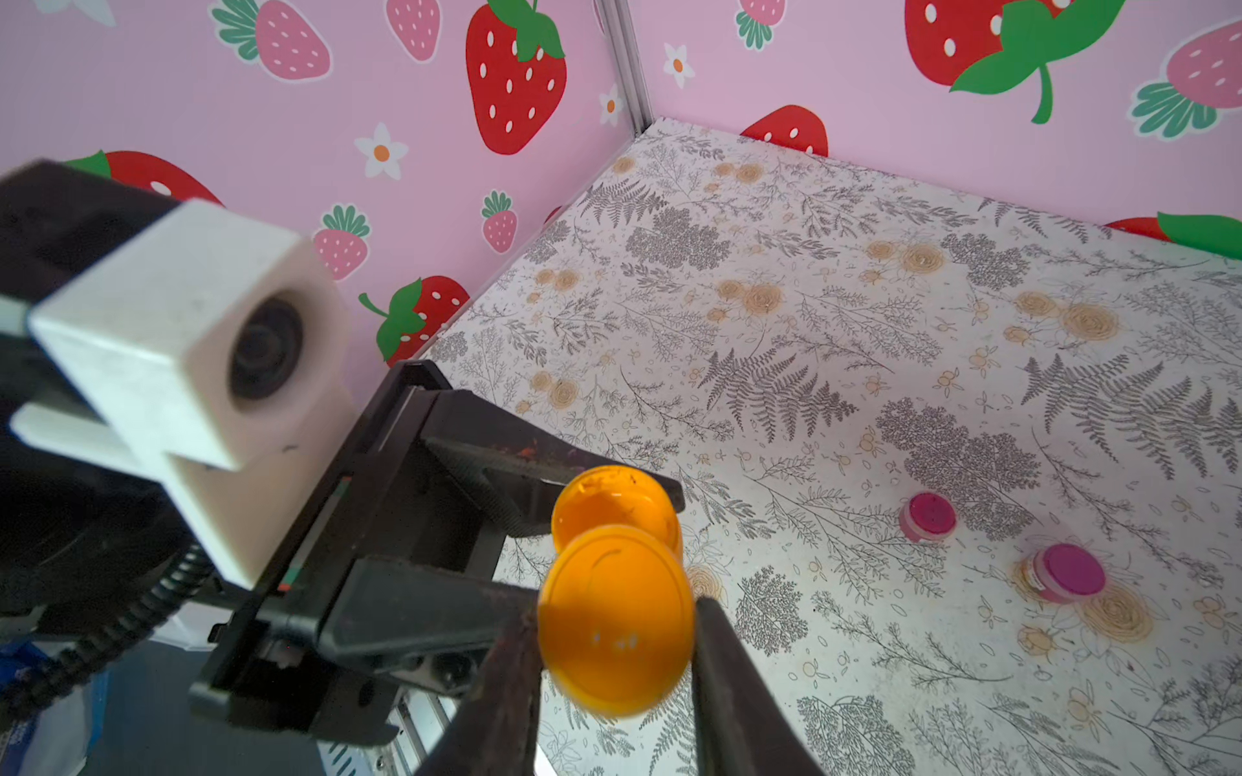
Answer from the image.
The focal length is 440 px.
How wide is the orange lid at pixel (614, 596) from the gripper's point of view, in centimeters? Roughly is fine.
~3 cm.
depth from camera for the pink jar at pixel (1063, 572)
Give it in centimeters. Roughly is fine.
~30 cm.
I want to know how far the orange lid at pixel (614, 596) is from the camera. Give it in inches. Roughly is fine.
~3 in.
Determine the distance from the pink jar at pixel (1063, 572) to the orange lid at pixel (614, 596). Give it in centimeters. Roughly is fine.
~39 cm.
